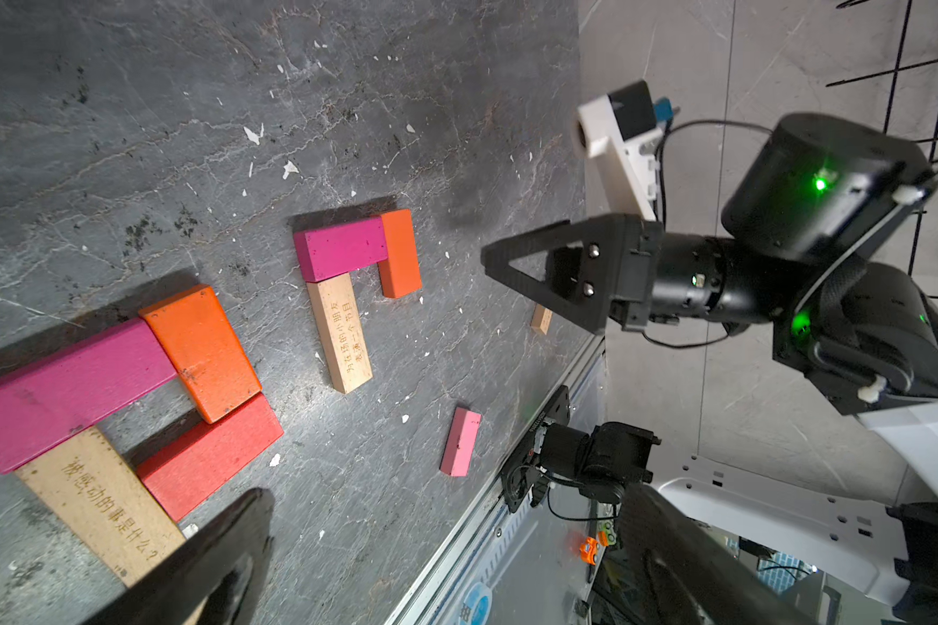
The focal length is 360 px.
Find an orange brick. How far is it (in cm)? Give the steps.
Pixel: (190, 323)
Edges: (173, 296), (239, 405)
Size in the image = √((239 − 173)² + (405 − 296)²) = 127 px
Actual size ≈ 5.9 cm
Depth = focal length × actual size / size in the image = 360 × 5.9 / 127 = 16.7 cm
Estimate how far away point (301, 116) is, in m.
0.214
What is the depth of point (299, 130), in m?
0.214
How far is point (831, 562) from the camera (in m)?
0.321
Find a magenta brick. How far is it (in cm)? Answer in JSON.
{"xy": [337, 249], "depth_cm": 22.5}
